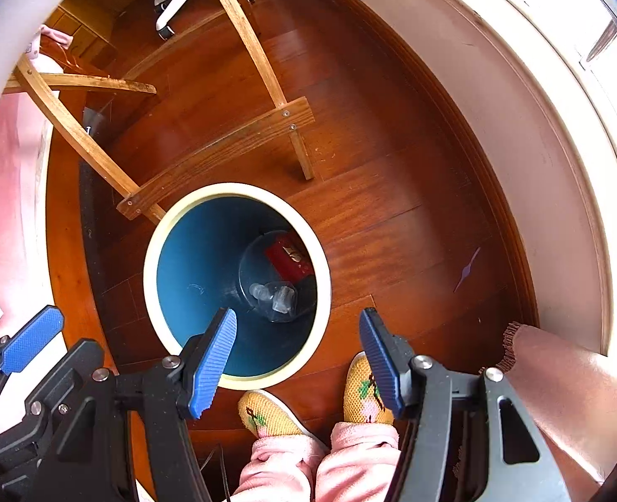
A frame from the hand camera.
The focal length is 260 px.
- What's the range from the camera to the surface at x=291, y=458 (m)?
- 0.381 m
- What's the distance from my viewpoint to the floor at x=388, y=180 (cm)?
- 53.3 cm
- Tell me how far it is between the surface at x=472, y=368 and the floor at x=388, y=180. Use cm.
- 50.8 cm
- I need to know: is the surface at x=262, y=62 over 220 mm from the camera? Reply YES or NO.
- YES
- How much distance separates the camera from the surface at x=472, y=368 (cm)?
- 49.3 cm
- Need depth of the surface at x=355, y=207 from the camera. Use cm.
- 54.3 cm
